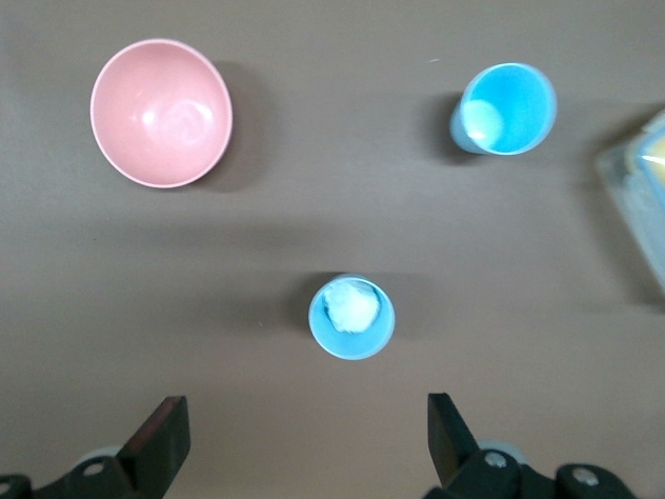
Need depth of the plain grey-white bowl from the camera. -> Not in frame
Depth to point (189, 304), please. -> 458 millimetres
what depth is point (159, 35) at -> 424 millimetres
